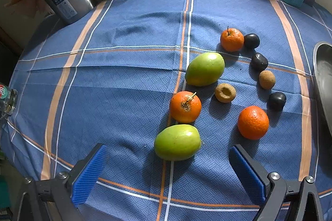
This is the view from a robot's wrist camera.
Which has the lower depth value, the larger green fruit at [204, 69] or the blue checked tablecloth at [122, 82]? The larger green fruit
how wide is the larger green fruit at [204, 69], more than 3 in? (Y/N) N
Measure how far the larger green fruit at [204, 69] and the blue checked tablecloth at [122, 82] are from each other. Approximately 4.7 in
